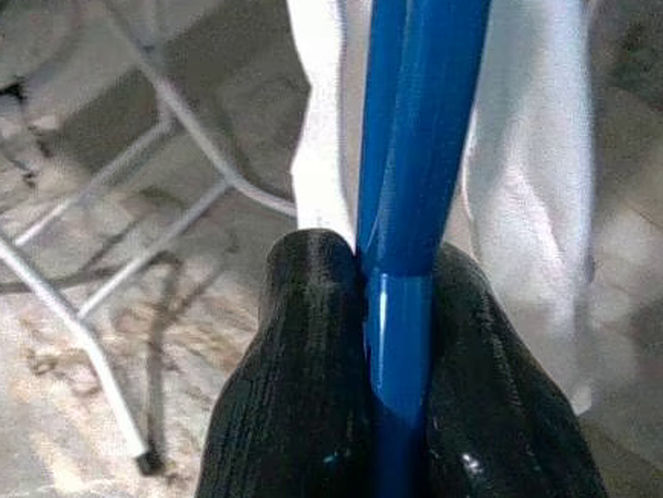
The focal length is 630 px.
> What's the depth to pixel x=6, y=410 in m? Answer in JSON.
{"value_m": 1.019}
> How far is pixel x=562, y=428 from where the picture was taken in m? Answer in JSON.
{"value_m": 0.061}
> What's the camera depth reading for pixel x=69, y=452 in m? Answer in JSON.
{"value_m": 0.955}
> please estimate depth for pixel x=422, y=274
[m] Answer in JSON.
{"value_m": 0.066}
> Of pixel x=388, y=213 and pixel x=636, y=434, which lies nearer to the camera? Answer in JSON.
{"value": "pixel x=388, y=213"}
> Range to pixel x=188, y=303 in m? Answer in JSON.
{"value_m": 1.081}
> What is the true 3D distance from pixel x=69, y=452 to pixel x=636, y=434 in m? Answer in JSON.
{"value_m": 0.827}
